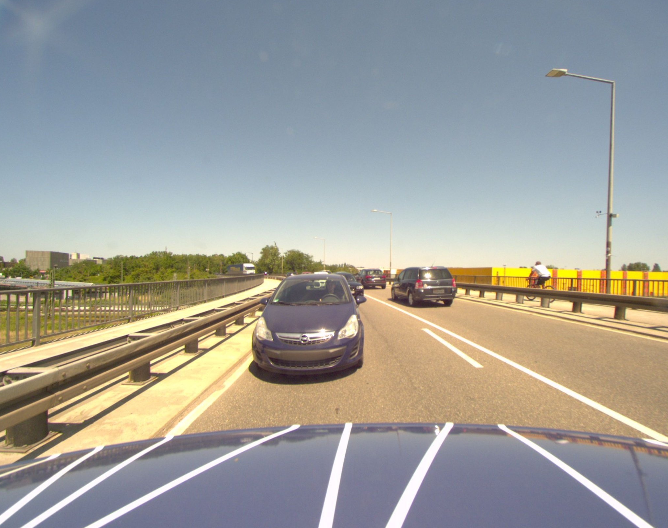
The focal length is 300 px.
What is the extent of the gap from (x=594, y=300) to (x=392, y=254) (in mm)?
28852

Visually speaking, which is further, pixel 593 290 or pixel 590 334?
pixel 593 290

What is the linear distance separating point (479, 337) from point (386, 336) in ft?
7.32

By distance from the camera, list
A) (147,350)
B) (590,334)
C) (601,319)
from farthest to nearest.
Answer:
(601,319)
(590,334)
(147,350)

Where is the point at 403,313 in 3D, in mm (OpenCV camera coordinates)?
(2649, 1850, 10990)

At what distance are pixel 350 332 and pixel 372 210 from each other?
32.8 m

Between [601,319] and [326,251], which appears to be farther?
[326,251]

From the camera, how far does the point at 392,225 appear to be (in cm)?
3641

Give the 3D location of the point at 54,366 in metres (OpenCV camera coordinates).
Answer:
(-4.37, 1.61, 4.87)

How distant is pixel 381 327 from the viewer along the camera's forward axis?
8532 mm

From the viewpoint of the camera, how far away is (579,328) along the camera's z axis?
7.40 metres

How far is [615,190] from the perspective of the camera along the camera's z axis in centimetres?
1067

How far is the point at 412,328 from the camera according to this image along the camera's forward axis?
810 cm

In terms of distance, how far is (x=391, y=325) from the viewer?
878 centimetres

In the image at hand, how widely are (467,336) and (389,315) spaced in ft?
12.6

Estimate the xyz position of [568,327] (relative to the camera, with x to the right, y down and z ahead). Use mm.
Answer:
(6435, 1720, 7753)

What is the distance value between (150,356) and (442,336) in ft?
19.7

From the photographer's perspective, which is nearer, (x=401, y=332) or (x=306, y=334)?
(x=306, y=334)

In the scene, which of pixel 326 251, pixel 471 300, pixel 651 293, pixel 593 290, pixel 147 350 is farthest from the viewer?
pixel 326 251

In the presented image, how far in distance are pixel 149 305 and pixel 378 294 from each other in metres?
13.6

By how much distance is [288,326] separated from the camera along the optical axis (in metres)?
4.31

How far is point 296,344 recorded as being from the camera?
3.90 meters

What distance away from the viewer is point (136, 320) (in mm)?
7984
